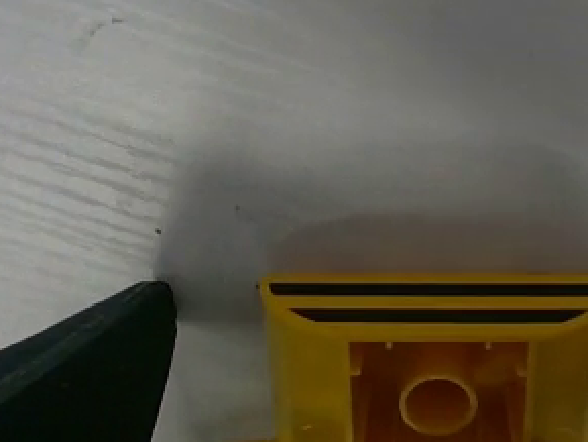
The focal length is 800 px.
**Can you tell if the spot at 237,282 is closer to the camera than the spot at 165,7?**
No.

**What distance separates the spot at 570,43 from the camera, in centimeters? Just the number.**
12.2

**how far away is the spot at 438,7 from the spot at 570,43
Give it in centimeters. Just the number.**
2.2

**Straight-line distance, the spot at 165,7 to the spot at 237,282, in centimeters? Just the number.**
5.0

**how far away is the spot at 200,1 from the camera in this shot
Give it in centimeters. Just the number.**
12.8

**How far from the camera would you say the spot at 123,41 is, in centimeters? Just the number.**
13.3

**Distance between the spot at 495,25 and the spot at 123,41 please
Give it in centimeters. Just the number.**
6.0

